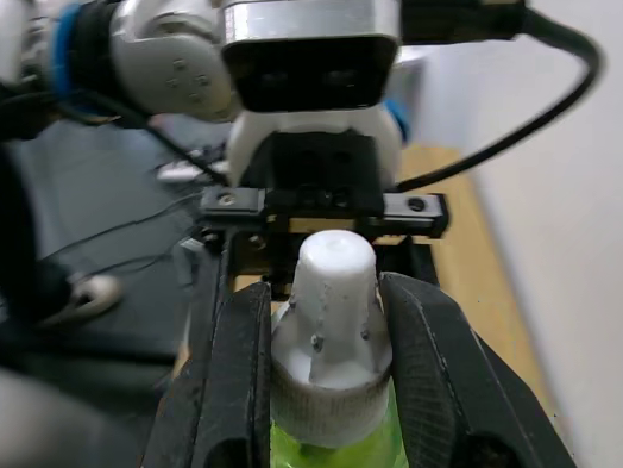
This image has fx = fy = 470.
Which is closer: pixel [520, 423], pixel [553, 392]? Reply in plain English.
The nearer one is pixel [520, 423].
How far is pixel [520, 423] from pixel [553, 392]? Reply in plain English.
Just about 13.3 inches.
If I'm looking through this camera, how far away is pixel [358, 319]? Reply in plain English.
Roughly 3.3 inches from the viewpoint.
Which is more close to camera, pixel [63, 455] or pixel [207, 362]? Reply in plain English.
Going with pixel [207, 362].
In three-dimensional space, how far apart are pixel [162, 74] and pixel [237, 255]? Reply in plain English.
My estimate is 4.8 inches.
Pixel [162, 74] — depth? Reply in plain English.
Around 8.7 inches.
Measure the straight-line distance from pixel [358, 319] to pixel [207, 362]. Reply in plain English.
1.1 inches
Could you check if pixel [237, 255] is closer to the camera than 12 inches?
Yes.
